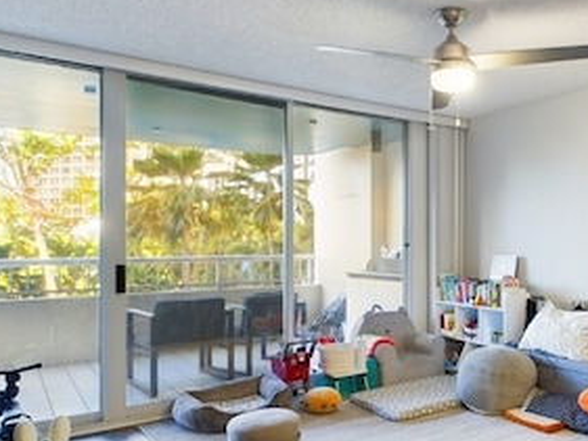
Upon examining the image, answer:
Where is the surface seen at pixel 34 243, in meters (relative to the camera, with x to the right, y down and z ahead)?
(-1.59, 0.18, 4.25)

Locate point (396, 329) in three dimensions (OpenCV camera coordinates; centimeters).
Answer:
(93, 97, 485)

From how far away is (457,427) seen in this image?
11.5 ft

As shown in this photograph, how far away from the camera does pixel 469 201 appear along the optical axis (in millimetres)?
5488

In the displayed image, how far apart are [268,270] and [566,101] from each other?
287 cm

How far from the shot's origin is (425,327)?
5422 millimetres

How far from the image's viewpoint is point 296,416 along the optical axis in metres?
3.34

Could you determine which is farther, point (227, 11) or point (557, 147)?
point (557, 147)

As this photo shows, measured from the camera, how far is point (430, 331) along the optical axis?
5.43m

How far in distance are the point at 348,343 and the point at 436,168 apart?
204cm

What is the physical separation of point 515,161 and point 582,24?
6.71ft

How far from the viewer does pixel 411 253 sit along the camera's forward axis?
5369 millimetres

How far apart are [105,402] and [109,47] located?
2338 mm

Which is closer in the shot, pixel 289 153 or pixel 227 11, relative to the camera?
pixel 227 11

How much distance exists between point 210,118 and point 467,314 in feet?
9.24

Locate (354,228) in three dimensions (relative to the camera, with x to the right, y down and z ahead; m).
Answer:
(0.61, 0.09, 5.24)

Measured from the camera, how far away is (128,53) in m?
4.21

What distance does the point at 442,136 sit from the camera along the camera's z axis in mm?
5514

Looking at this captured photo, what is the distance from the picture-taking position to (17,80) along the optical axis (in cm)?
447

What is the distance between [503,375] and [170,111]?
3109 millimetres

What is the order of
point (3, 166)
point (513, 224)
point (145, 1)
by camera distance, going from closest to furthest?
point (145, 1) → point (3, 166) → point (513, 224)

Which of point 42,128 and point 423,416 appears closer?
point 423,416

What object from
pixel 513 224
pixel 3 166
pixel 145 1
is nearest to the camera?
pixel 145 1
